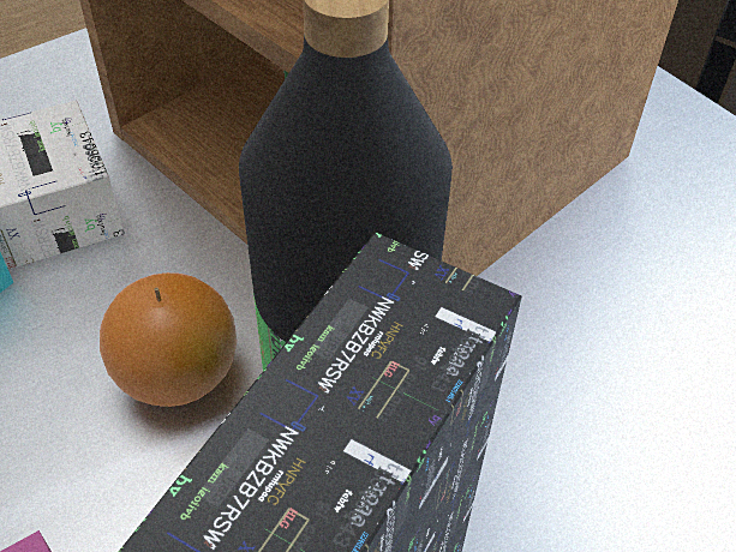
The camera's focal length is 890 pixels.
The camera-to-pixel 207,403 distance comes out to 564 millimetres.
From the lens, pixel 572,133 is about 615 millimetres away.
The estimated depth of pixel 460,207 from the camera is 554 millimetres.
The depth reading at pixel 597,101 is 614 millimetres.
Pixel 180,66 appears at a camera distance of 724 millimetres.
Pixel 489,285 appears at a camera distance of 271 millimetres.
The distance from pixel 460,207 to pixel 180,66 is 297 millimetres.
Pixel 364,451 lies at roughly 233 millimetres from the camera.
